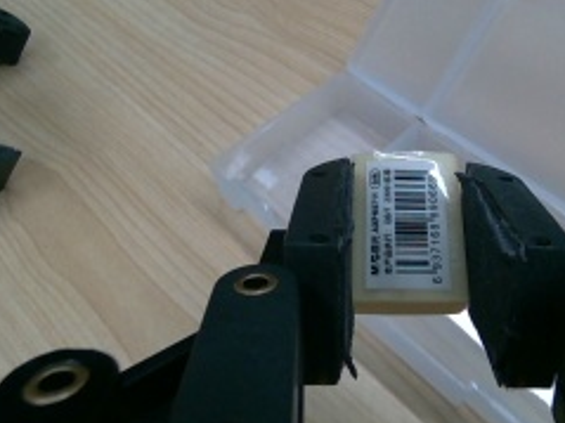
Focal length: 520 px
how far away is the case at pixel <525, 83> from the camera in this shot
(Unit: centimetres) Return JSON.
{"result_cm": 18}
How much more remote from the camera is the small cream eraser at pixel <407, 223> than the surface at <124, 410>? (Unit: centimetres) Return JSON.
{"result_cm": 3}
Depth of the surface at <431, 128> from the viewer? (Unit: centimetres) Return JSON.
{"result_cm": 20}
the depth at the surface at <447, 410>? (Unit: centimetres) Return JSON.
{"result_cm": 15}
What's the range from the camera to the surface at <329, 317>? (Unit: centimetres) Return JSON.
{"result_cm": 8}
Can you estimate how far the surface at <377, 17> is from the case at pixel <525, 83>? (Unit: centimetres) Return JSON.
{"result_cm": 7}
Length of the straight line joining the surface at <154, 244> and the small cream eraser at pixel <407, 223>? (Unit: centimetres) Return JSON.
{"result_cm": 13}
